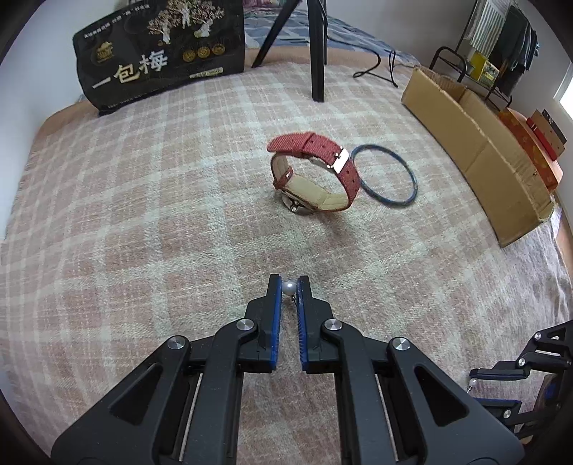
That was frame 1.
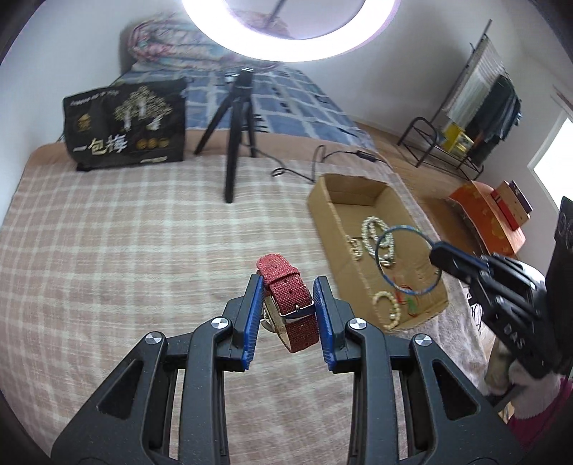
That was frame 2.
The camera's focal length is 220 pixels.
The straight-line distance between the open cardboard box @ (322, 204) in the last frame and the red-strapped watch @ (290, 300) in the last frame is 23.0 centimeters.
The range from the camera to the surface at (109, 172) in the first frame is 15.6 centimeters.
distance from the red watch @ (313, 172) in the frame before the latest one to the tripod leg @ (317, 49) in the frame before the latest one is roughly 17.1 centimeters
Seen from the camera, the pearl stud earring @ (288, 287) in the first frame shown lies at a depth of 12.3 centimeters.
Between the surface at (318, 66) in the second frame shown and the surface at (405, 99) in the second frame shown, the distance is 94.4 centimeters.
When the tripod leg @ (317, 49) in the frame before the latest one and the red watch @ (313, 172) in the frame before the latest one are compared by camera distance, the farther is the tripod leg.
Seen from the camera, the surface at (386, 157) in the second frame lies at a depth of 148.6 centimeters.
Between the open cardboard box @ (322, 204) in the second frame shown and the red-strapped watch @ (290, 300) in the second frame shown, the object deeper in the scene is the open cardboard box.
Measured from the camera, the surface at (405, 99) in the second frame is 160.8 centimeters away.
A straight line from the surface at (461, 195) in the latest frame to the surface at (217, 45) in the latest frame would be 182.6 centimeters long.
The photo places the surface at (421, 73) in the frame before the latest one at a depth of 19.8 centimeters.
